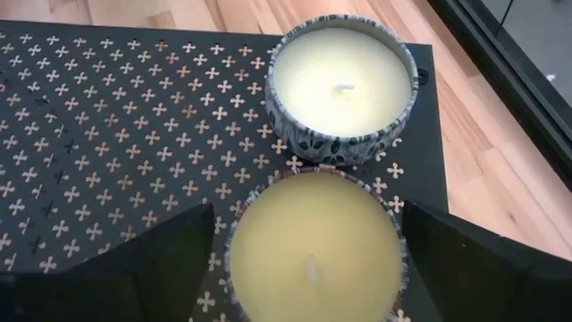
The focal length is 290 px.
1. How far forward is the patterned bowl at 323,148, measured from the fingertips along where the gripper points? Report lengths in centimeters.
1.0 centimetres
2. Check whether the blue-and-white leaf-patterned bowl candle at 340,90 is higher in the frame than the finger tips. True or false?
true
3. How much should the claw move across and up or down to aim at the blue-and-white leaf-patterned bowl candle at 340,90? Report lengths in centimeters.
1.2 centimetres right, then 4.2 centimetres up
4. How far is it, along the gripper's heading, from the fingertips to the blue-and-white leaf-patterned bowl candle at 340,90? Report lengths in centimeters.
2.1 centimetres
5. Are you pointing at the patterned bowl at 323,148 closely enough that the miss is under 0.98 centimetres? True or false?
false
